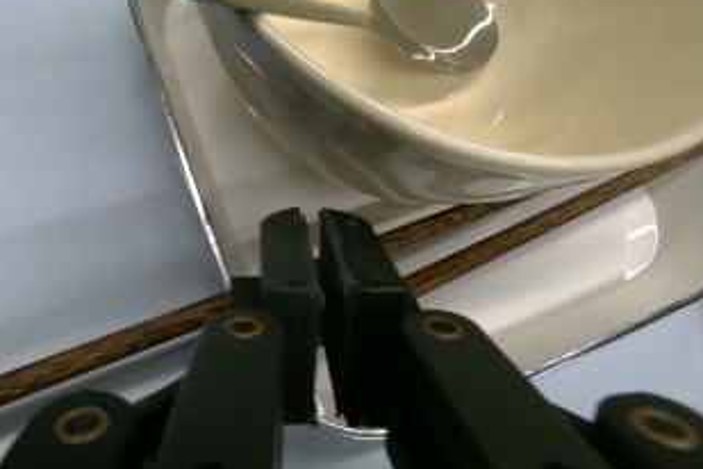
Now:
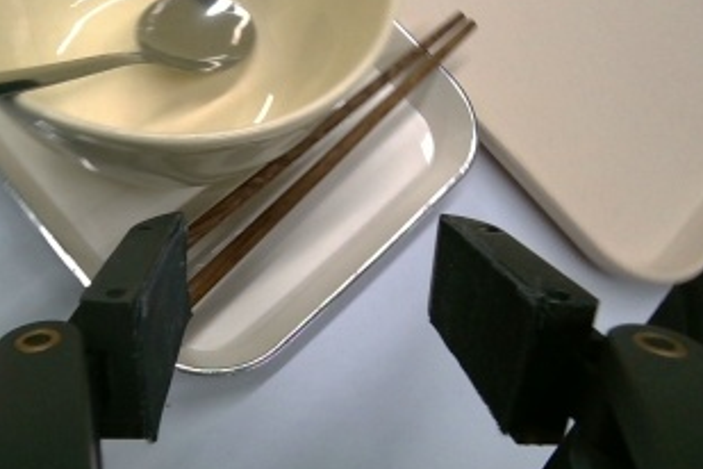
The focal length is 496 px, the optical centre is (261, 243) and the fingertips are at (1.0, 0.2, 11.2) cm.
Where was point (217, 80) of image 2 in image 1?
[436, 83]
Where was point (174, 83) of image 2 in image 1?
[386, 67]
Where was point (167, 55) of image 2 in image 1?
[396, 30]
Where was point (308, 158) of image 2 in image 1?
[521, 211]
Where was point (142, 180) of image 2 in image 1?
[323, 166]
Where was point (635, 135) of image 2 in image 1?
out of view
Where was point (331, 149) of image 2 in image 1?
[548, 209]
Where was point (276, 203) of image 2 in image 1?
[467, 251]
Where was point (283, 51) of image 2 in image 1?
[527, 73]
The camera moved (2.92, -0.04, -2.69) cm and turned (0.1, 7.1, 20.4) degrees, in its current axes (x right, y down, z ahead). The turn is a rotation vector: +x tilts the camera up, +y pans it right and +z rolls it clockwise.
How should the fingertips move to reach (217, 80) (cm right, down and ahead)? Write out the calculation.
In image 1: (436, 83)
Lens distortion: small
With the camera's turn undone = (436, 83) rotated by (-0.1, -7.1, -20.4) degrees = (307, 49)
Disparity in x = 307 - 217 = 90 px
Pixels from centre = 307 - 261 = 46 px
Depth = (focal length × move right - pixels from centre × move ahead) / disparity = (496 × 2.92 - 46 × (-2.69)) / 90 = (1448.32 - (-123.74)) / 90 = 1572.06 / 90 = 17.5 cm
Right of the camera = (x - centre x) × depth / focal length = (217 - 261) × 17.5 / 496 = -1.6 cm
Down from the camera = (y - centre y) × depth / focal length = (80 - 243) × 17.5 / 496 = -5.8 cm
From the fingertips = (right, down, depth) - fingertips = (-1.6, -5.8, 17.5) - (1.0, 0.2, 11.2) = (-2.6, -6.0, 6.3) cm
Between the fingers? no
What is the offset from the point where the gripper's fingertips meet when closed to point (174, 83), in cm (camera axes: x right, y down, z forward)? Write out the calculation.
In image 1: (386, 67)
Lens distortion: small
With the camera's turn undone = (386, 67) rotated by (-0.1, -7.1, -20.4) degrees = (256, 49)
Disparity in x = 256 - 174 = 82 px
Pixels from centre = 256 - 261 = -5 px
Depth = (focal length × move right - pixels from centre × move ahead) / disparity = (496 × 2.92 - (-5) × (-2.69)) / 82 = (1448.32 - 13.45) / 82 = 1434.87 / 82 = 17.5 cm
Right of the camera = (x - centre x) × depth / focal length = (174 - 261) × 17.5 / 496 = -3.1 cm
Down from the camera = (y - centre y) × depth / focal length = (83 - 243) × 17.5 / 496 = -5.6 cm
From the fingertips = (right, down, depth) - fingertips = (-3.1, -5.6, 17.5) - (1.0, 0.2, 11.2) = (-4.1, -5.8, 6.3) cm
Between the fingers? no
